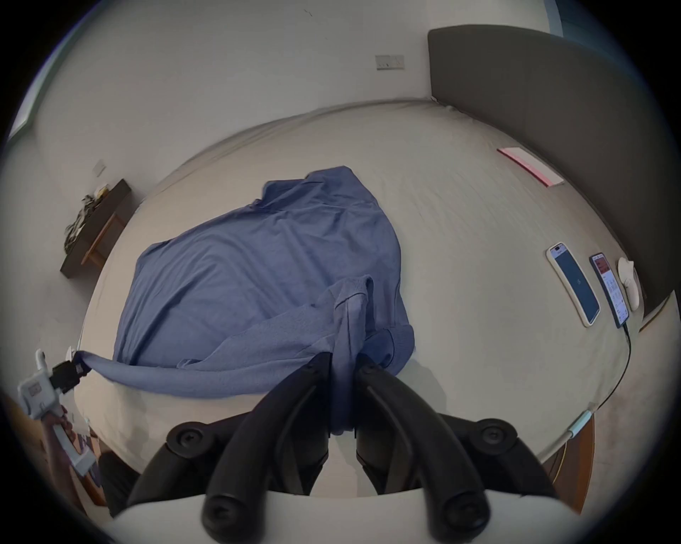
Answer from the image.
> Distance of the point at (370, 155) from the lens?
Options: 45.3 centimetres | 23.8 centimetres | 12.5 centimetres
45.3 centimetres
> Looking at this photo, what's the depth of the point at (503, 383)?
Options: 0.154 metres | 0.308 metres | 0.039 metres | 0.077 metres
0.154 metres
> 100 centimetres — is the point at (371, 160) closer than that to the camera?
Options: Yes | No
Yes
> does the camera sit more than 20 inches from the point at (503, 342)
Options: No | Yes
No
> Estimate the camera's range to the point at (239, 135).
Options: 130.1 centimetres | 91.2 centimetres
91.2 centimetres
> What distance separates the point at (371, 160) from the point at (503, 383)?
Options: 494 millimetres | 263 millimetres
494 millimetres
